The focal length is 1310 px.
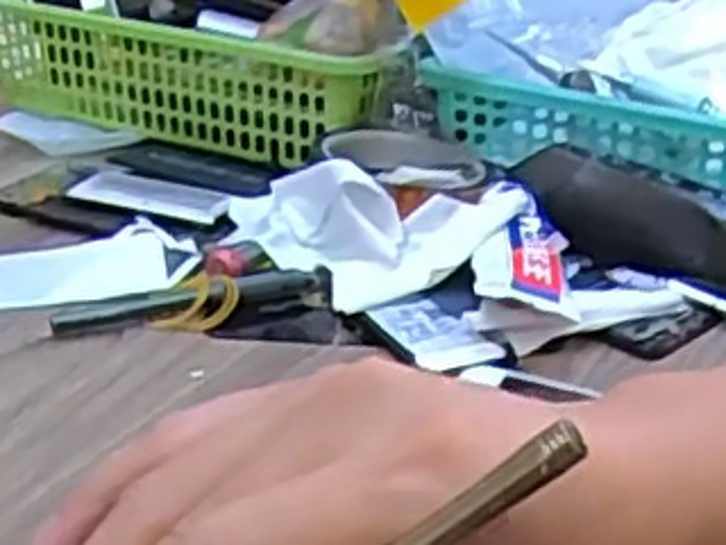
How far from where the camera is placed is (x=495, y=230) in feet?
1.952

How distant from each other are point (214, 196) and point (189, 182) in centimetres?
2.6

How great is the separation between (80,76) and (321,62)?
171mm

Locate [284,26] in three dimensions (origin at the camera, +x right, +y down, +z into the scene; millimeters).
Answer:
(-41, -126, 687)

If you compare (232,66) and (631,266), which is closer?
(631,266)

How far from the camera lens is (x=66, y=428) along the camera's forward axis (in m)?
0.495

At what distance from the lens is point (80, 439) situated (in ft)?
1.603

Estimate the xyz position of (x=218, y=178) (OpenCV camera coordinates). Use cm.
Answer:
(-7.6, -4.9, 69.4)

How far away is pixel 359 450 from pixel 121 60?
20.59 inches

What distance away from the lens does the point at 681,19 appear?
26.96 inches

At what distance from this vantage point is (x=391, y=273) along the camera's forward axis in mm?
599

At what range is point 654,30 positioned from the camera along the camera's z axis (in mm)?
681

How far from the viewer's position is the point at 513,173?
643 mm

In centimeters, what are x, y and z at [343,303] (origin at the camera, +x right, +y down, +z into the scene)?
(-0.9, 1.4, 58.7)

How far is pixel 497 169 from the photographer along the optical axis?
0.657 metres

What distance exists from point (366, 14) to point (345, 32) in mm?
18

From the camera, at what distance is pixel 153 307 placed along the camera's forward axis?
576 mm

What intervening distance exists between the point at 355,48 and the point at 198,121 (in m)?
0.105

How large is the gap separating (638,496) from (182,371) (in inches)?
11.02
